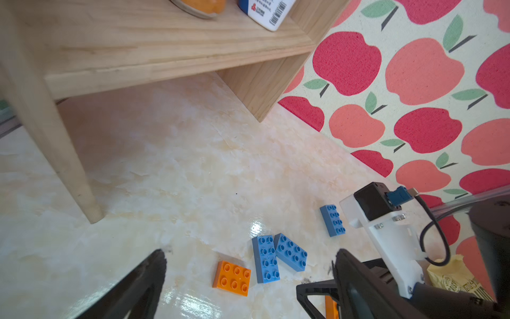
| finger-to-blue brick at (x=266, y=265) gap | 22.3 cm. |
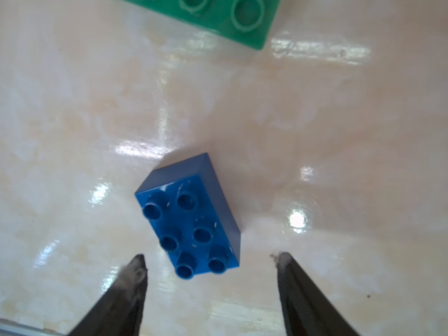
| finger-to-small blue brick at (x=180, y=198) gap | 3.2 cm. |
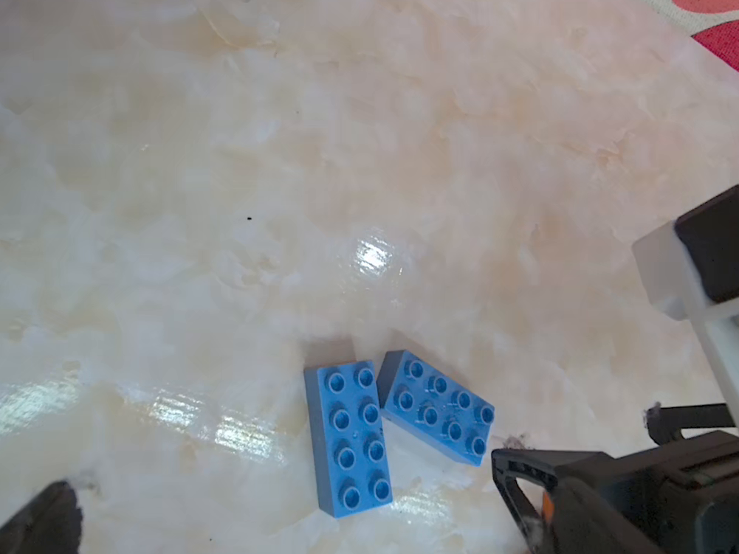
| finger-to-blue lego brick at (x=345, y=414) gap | 15.1 cm. |
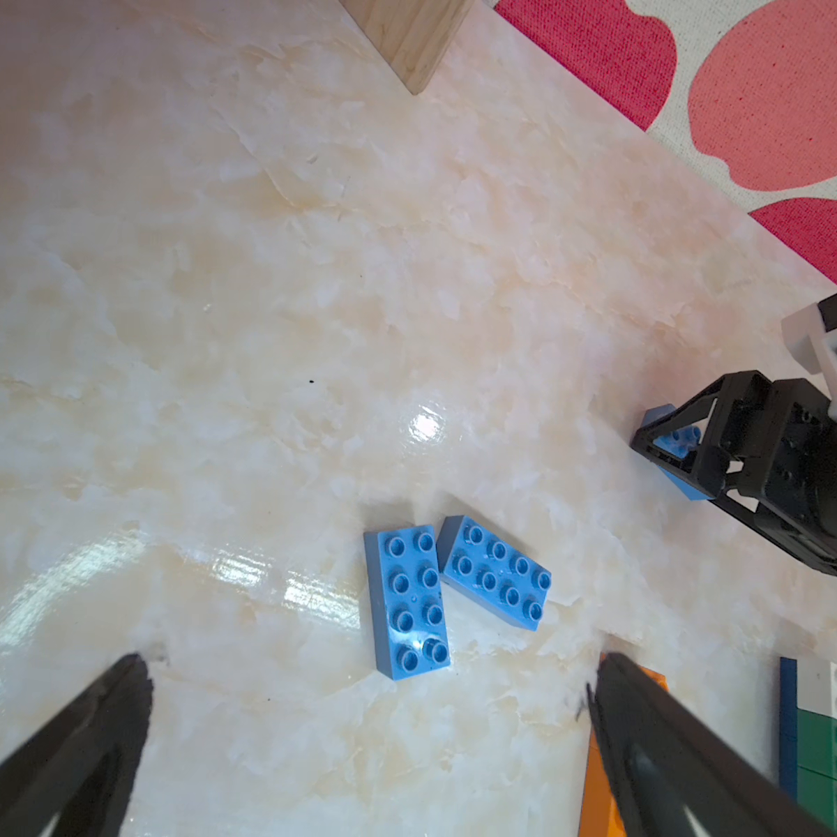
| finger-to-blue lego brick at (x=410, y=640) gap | 13.9 cm. |
